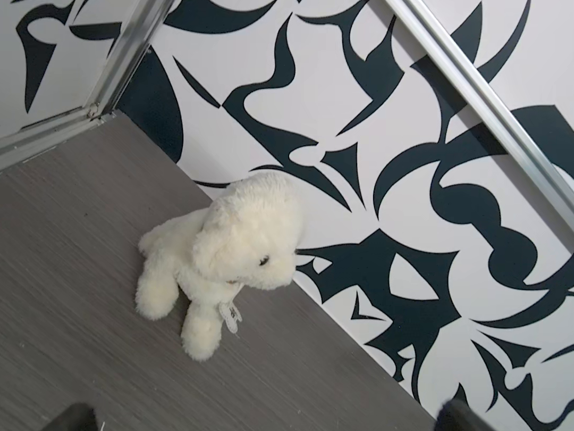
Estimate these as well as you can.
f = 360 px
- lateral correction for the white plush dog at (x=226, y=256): 3.0 cm to the left
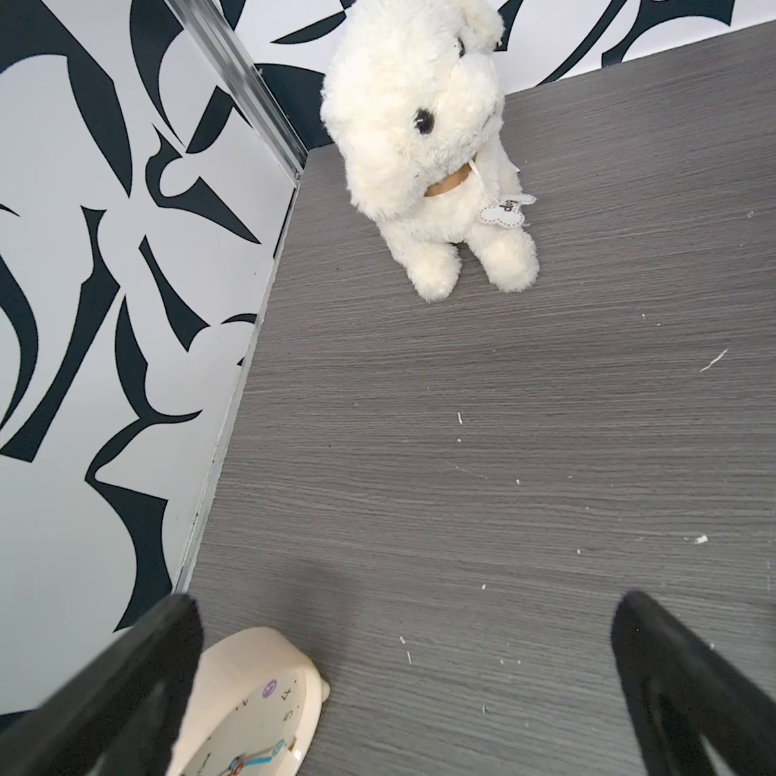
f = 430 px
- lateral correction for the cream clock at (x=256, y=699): 8.3 cm to the left
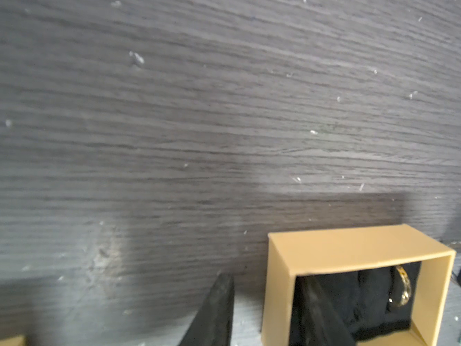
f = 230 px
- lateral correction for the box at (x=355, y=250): 3.6 cm to the right
